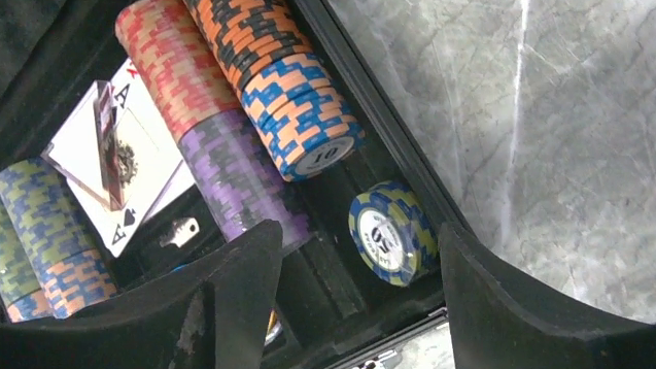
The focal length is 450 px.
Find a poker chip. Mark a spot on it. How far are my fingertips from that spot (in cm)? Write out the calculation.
Where the fingertips would meet: at (358, 230), depth ≈ 14.9 cm
Poker chip: at (390, 228), depth ≈ 17.4 cm
Forward = object depth - fingertip depth = 17.4 - 14.9 = 2.5 cm
Right of the fingertips ≈ 1.2 cm
Down from the fingertips ≈ 0.2 cm
Distance = √(forward² + right² + down²) = √(2.5² + 1.2² + 0.2²) = 2.8 cm
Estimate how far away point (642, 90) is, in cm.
16.4
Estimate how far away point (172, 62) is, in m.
0.200
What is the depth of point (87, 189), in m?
0.251
